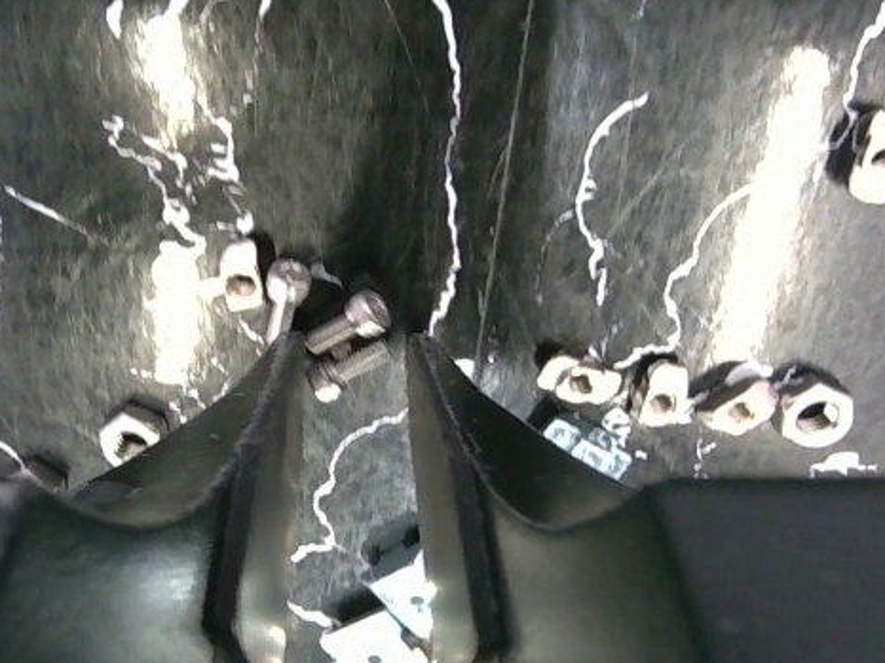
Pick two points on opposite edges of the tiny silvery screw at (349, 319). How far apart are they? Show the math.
Actual size ≈ 1.6 cm
Edges: (312, 331), (386, 308)
Apparent size = √((386 - 312)² + (331 - 308)²) = 77 px
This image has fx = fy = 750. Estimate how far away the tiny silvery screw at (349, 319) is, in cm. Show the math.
Distance = focal length · actual size / apparent size = 750 · 1.6 / 77 = 15.6 cm
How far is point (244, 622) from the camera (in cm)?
7.4
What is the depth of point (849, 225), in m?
0.135
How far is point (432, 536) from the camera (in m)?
0.102
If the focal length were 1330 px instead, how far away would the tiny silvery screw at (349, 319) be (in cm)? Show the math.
Distance = focal length · actual size / apparent size = 1330 · 1.6 / 77 = 27.6 cm
